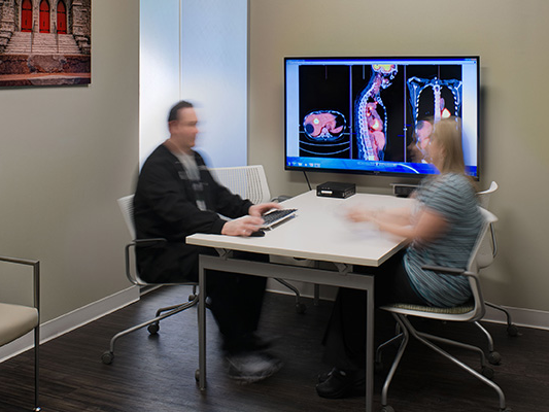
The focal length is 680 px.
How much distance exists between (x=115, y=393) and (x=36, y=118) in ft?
5.30

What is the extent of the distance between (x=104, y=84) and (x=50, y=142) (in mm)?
611

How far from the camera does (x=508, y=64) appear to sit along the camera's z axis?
424 centimetres

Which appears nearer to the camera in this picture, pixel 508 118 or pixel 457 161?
pixel 457 161

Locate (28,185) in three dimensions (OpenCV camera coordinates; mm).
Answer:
(-1393, -114, 3848)

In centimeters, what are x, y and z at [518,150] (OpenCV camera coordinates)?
(152, -34, 427)

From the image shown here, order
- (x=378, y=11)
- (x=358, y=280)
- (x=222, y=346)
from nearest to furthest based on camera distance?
(x=358, y=280), (x=222, y=346), (x=378, y=11)

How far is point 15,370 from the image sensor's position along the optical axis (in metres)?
3.62

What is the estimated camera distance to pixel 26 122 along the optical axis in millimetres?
3801

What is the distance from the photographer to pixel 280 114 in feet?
16.2

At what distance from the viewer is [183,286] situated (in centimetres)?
517

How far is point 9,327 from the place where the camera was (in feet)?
9.77

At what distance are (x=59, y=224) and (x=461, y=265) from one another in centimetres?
237

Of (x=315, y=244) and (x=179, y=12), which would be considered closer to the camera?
(x=315, y=244)

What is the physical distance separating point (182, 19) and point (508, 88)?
241 centimetres

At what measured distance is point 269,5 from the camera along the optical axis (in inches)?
192

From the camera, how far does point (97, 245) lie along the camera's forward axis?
14.5 ft

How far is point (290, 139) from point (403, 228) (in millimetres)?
1764

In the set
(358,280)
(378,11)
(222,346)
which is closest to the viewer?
(358,280)

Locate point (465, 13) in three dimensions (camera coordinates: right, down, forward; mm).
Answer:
(1205, -1215, 4328)

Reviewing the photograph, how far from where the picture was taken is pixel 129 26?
4.57 meters

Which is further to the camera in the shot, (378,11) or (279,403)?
(378,11)

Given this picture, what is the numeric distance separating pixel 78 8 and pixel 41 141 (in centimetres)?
84
